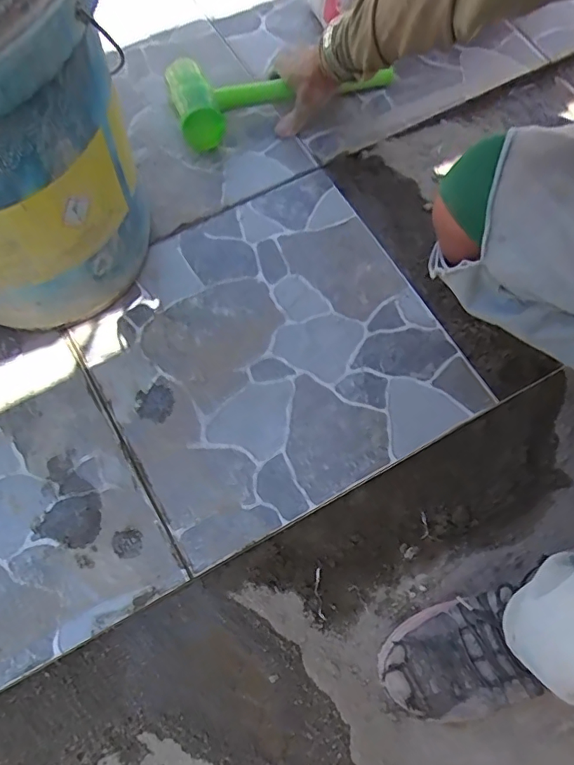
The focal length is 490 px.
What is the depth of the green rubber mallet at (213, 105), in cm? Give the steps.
Edge pixels: (164, 71), (391, 84)
Real size ~ 31.7 cm
Size in the image = sqrt((391 - 164)**2 + (84 - 71)**2) = 227 px
Depth = focal length * real size / size in the image = 490 * 31.7 / 227 = 68.4 cm
